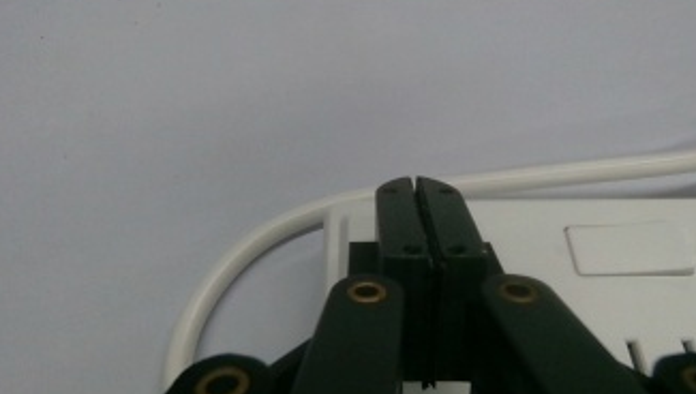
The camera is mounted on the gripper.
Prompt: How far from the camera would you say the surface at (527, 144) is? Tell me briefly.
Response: Depth: 16.7 centimetres.

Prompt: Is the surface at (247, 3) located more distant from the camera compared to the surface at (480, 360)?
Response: yes

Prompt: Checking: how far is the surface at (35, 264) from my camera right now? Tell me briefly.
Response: Maybe 14.7 centimetres.

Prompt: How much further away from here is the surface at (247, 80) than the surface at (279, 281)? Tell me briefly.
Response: The surface at (247, 80) is 4.7 centimetres farther back.

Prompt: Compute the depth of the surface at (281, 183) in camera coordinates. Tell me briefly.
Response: Its depth is about 16.1 centimetres.

